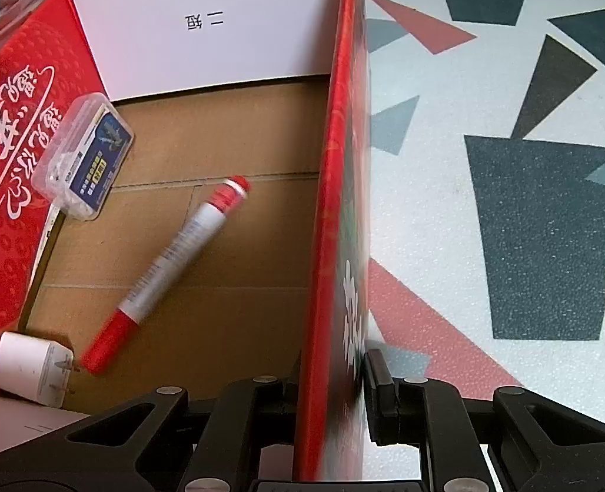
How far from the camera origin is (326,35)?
290 millimetres

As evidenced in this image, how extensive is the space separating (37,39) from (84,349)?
0.716ft

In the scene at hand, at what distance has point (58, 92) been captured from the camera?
28.1 cm

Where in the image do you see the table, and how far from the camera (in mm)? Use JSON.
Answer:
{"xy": [565, 199], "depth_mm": 240}

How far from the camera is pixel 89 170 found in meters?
0.279

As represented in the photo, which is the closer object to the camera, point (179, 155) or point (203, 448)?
point (203, 448)

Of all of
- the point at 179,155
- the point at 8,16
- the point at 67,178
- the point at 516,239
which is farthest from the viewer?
the point at 8,16

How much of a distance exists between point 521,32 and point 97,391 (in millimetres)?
442

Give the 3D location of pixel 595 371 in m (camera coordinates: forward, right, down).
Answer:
(0.184, 0.149, 0.064)

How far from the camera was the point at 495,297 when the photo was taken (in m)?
0.217

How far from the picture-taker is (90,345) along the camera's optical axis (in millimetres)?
240

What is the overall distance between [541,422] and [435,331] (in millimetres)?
144

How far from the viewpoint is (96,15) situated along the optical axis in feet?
0.938

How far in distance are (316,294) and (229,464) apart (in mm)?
39

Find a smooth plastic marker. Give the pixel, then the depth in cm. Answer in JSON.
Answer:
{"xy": [170, 267], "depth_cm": 25.2}

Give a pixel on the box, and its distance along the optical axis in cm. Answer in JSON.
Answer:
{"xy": [335, 176], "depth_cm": 10.2}

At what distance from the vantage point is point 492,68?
315 mm

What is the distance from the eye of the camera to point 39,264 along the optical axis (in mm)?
268

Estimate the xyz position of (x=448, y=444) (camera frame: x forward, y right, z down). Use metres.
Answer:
(0.064, 0.023, 0.032)

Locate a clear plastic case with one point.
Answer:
(82, 158)

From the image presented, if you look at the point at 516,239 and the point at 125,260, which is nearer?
the point at 516,239
